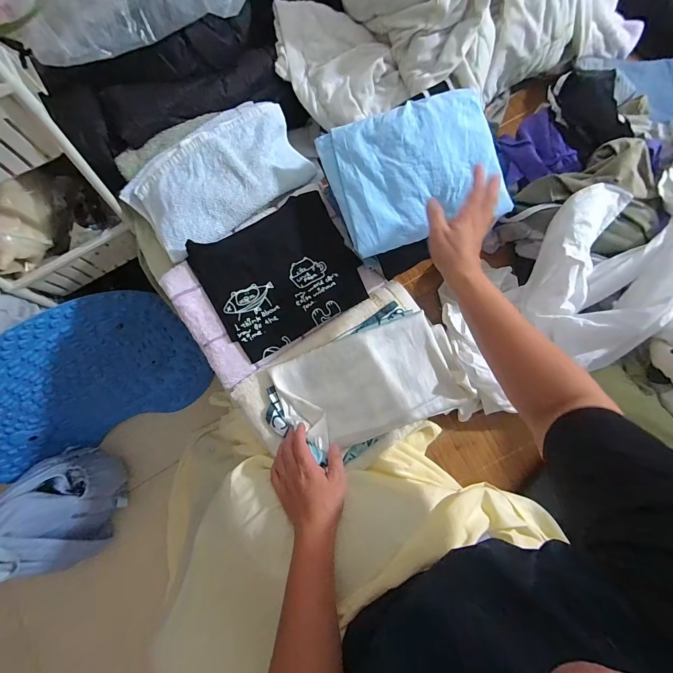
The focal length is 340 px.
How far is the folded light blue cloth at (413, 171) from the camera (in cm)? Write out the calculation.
Opposite edges: (332, 192), (494, 141)
Real span ~ 26.9 cm
Span in pixels = sqrt((494 - 332)**2 + (192 - 141)**2) = 170 px
Depth = focal length * real span / span in pixels = 340 * 26.9 / 170 = 53.8 cm
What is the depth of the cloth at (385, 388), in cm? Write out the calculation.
Opposite edges: (285, 415), (453, 356)
Real span ~ 28.8 cm
Span in pixels = sqrt((453 - 285)**2 + (415 - 356)**2) = 178 px
Depth = focal length * real span / span in pixels = 340 * 28.8 / 178 = 55.0 cm
